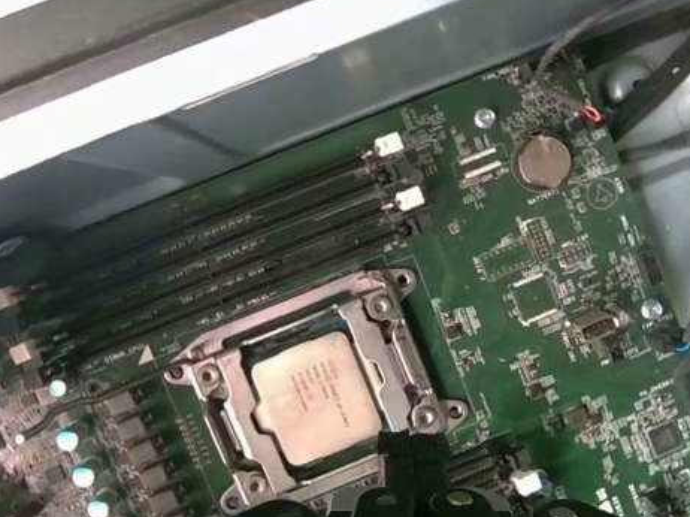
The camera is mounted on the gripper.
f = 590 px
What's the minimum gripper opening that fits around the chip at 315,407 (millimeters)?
43 mm.

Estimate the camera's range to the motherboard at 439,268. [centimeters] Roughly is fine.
23 cm.

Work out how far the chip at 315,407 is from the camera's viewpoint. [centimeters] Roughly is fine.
22 cm.

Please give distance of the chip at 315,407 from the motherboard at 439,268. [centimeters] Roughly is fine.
7 cm.

